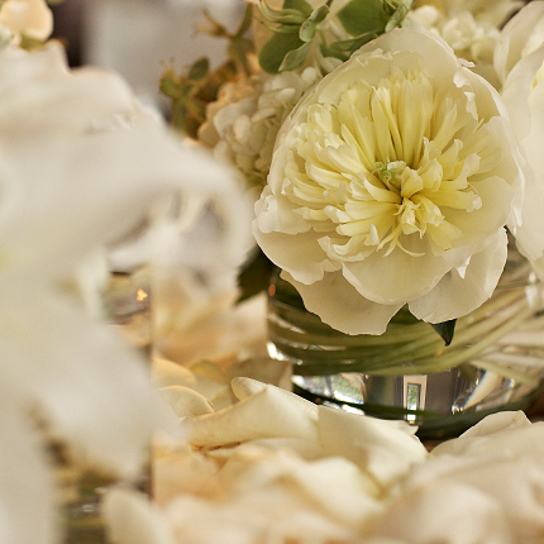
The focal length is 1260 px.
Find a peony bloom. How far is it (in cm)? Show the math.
Location: (392, 187)
Edges: (349, 332), (435, 36)
Apparent size = √((435 − 349)² + (332 − 36)²) = 308 px
Physical size ≈ 11.3 cm
Distance = focal length × physical size / apparent size = 1260 × 11.3 / 308 = 46.2 cm
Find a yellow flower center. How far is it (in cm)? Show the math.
Location: (386, 166)
Edges: (292, 201), (480, 125)
Apparent size = √((480 − 292)² + (201 − 125)²) = 203 px
Physical size ≈ 7.4 cm
Distance = focal length × physical size / apparent size = 1260 × 7.4 / 203 = 45.9 cm
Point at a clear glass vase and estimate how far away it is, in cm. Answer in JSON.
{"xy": [423, 358], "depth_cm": 50.2}
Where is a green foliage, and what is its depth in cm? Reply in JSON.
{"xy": [348, 15], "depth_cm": 48.6}
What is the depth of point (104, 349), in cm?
34.1
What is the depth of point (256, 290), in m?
0.56
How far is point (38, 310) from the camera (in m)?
0.35
